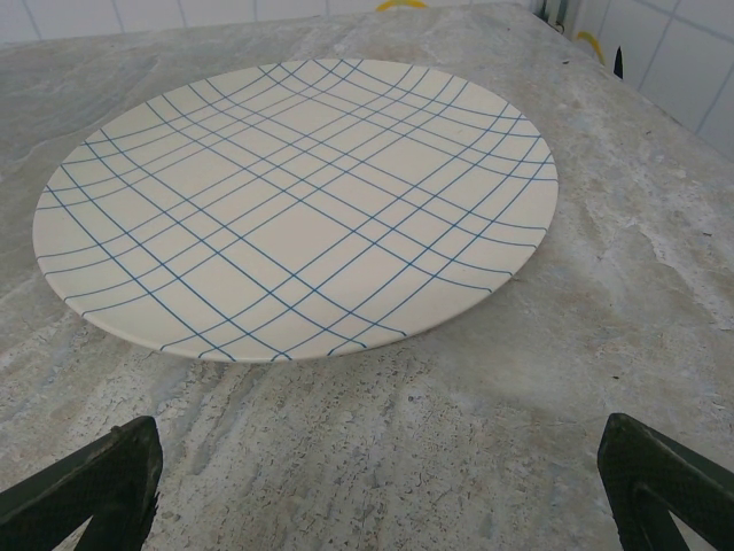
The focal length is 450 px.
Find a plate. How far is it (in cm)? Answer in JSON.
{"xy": [314, 207], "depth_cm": 21.4}
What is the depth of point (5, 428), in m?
0.145
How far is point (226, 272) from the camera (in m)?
0.184
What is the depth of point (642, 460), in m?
0.079
